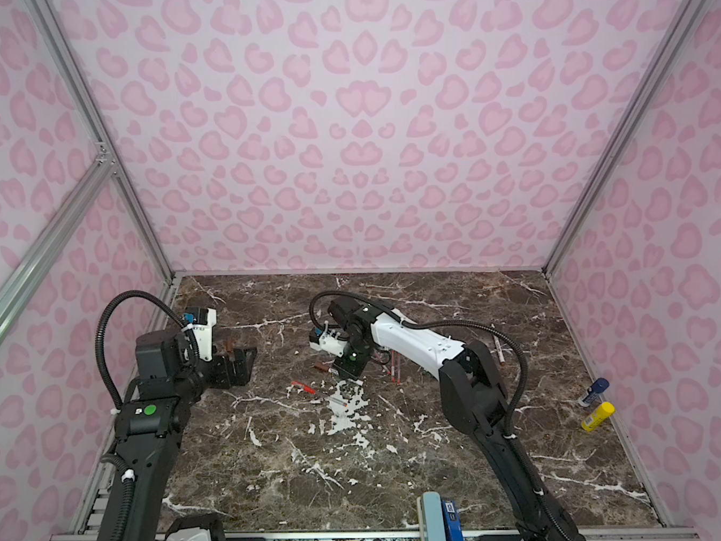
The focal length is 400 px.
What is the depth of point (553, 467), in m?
0.857
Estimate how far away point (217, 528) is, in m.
0.673
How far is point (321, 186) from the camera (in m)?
1.046
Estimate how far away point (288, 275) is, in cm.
122.7
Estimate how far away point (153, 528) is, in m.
0.461
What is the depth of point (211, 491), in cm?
83.5
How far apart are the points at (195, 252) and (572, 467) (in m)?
1.124
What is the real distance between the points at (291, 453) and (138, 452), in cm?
43.8
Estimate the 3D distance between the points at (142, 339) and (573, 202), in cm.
110.3
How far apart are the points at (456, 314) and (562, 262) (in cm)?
39.0
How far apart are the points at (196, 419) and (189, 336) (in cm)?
36.8
